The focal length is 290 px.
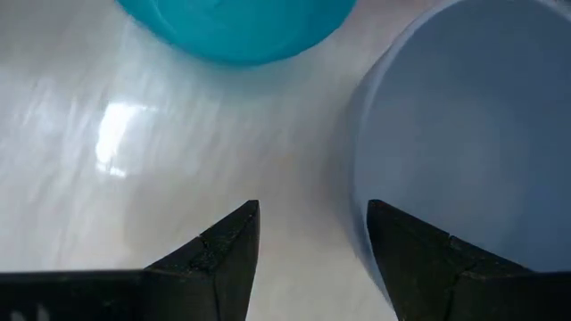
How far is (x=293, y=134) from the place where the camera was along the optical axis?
0.582ft

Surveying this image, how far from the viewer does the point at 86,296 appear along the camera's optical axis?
3.5 cm

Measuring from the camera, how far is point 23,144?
0.14 meters

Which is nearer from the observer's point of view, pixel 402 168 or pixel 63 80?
pixel 63 80

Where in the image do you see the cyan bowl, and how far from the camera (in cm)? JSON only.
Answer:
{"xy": [236, 28], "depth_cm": 16.0}

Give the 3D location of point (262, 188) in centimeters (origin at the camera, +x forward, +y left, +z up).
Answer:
(17.4, 1.5, -1.5)

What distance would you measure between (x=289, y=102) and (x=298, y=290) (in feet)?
0.39

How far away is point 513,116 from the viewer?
0.17m

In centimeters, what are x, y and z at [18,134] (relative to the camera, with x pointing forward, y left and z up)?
(13.9, 13.2, 1.4)

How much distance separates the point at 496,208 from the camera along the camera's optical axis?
0.569ft

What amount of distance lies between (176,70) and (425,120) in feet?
0.48

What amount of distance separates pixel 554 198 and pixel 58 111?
0.890 feet

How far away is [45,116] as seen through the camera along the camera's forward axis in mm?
142

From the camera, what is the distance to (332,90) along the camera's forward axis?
183mm

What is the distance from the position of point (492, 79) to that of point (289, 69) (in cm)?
11.4

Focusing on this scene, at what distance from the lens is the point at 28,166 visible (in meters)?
0.14

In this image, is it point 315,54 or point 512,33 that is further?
point 315,54
